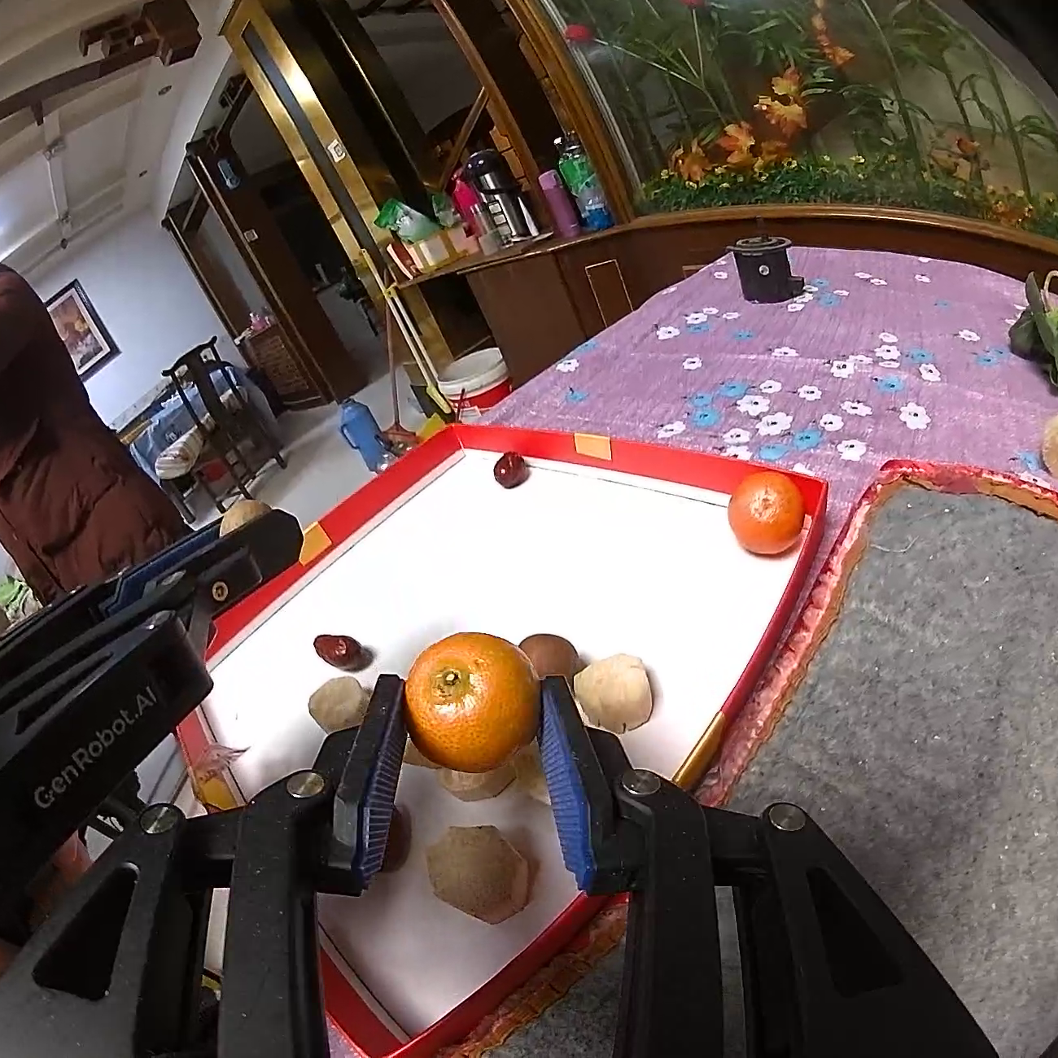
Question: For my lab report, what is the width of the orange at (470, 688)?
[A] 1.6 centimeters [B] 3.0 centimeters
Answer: [B] 3.0 centimeters

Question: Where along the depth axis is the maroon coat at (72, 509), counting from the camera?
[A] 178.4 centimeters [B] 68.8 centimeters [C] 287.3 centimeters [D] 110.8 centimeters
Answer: [B] 68.8 centimeters

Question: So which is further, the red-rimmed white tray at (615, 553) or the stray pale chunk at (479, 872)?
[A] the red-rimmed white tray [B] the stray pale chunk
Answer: [A] the red-rimmed white tray

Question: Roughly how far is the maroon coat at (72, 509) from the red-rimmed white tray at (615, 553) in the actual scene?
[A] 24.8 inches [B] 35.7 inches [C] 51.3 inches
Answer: [B] 35.7 inches

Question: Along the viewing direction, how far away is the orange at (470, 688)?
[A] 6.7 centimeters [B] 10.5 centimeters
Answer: [B] 10.5 centimeters

